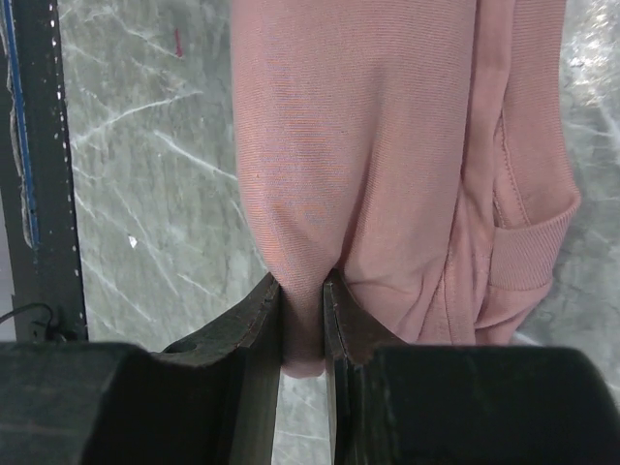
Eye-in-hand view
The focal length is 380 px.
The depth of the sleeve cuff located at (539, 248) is 5.2 in.
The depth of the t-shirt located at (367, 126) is 4.6 in.
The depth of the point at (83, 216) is 11.8 in.
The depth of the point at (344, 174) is 4.7 in.
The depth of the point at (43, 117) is 12.2 in.
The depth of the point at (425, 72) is 4.5 in.
